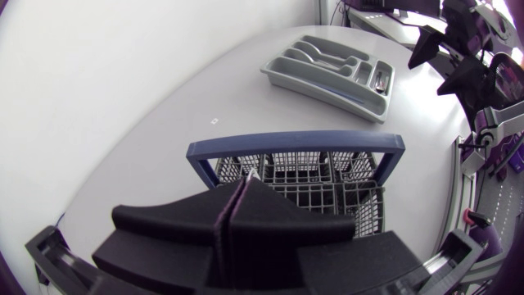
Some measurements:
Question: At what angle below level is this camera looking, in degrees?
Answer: 55

